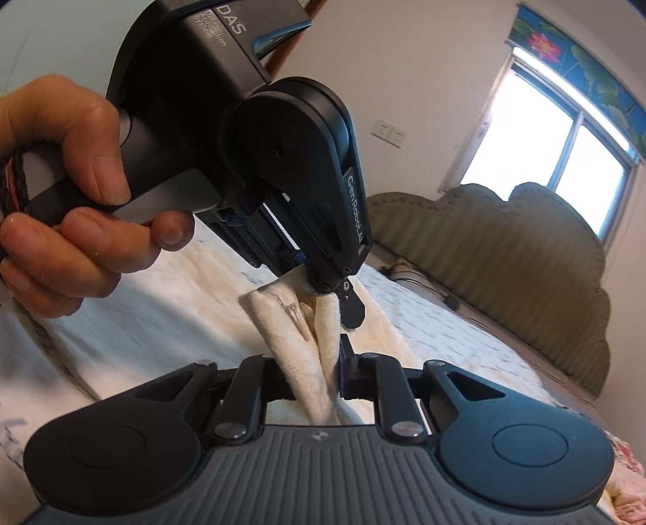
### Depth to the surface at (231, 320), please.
25.7cm

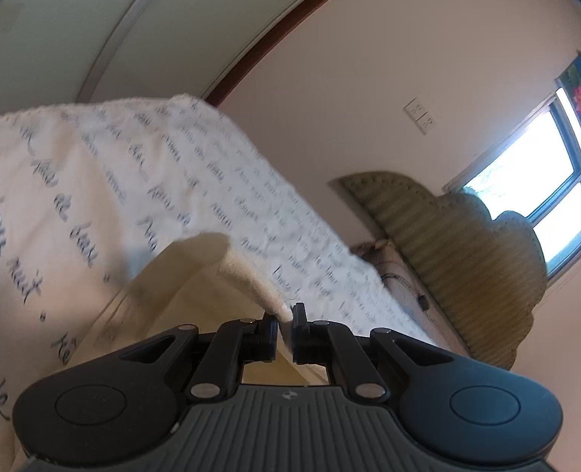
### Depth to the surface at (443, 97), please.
112.5cm

